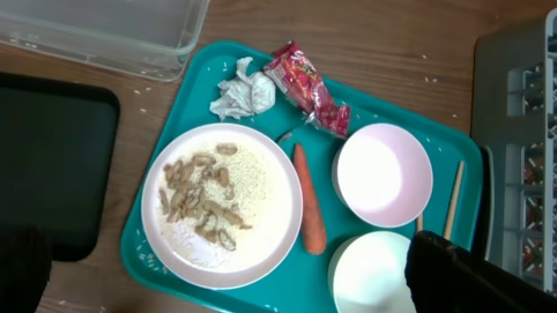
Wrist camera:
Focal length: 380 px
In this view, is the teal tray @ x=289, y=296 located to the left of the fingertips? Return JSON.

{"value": false}

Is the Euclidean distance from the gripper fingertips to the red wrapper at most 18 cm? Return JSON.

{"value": false}

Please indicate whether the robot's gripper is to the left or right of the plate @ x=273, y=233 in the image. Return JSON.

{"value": "left"}

